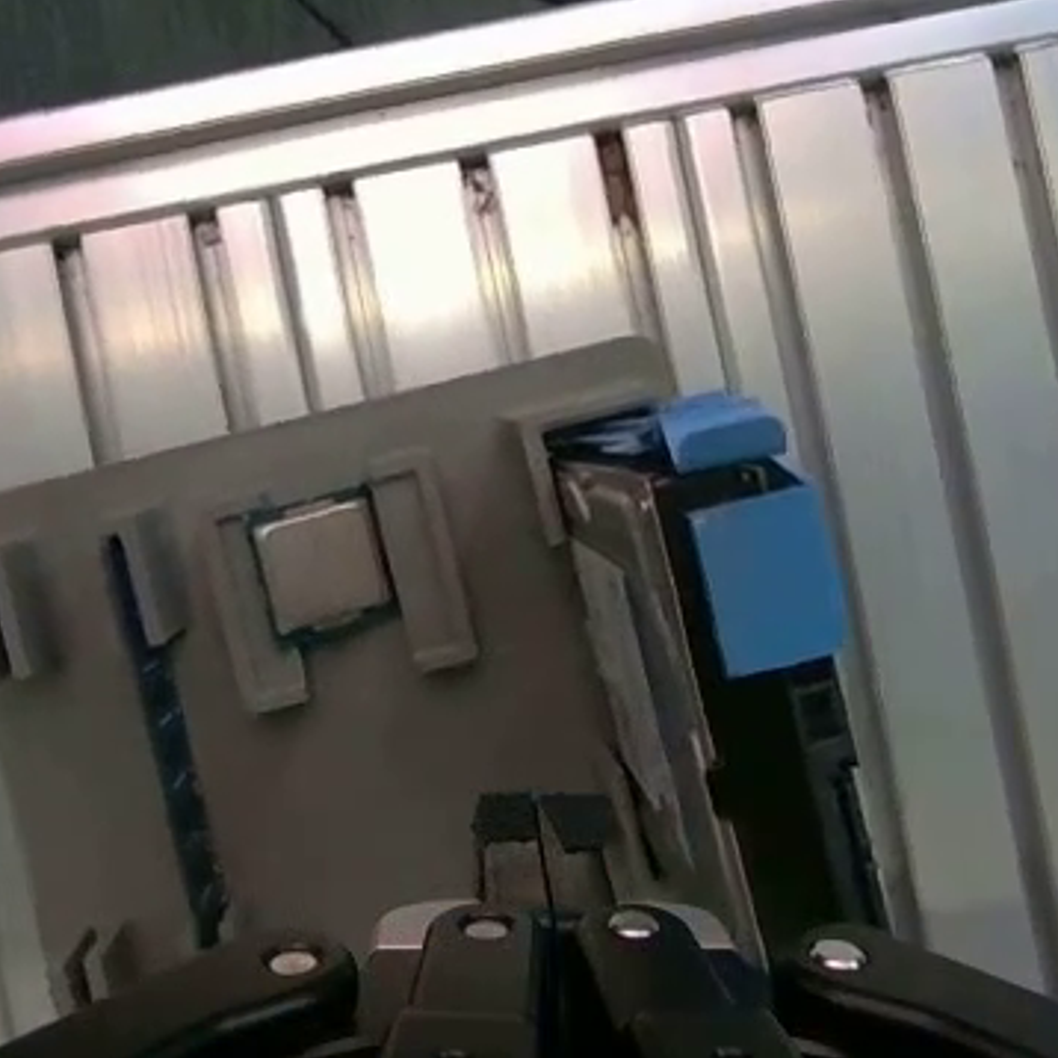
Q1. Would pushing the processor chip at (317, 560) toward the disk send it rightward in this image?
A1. yes

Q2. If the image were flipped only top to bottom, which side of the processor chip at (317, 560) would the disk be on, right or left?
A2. right

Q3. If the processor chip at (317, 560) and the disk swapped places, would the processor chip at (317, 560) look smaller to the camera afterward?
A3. no

